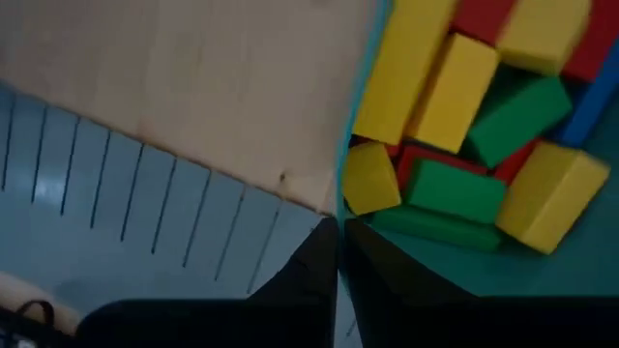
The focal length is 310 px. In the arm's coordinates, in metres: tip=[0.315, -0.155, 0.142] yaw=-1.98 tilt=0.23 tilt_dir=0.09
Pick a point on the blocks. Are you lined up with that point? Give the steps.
Blocks: pixel (464, 126)
Where the gripper would land: (344, 181)
Offset right in the picture ≈ 0.075 m
Offset up in the picture ≈ 0.038 m
Picture right, in the arm's axes = (cos(yaw), sin(yaw)) = (cos(-1.98), sin(-1.98)) = (-0.398, -0.917)
Picture up, in the arm's axes = (-sin(yaw), cos(yaw)) = (0.917, -0.398)
Move = offset right × picture right + offset up × picture up = 0.075 × (-0.398, -0.917) + 0.038 × (0.917, -0.398) = (0.005, -0.084) m
New position = tip + move = (0.315, -0.155) + (0.005, -0.084) = (0.320, -0.239) m
Length of the move = √(0.005² + (-0.084)²) = 0.084 m
Lined up (within 0.02 m)? 0.084 ≥ 0.02, so no
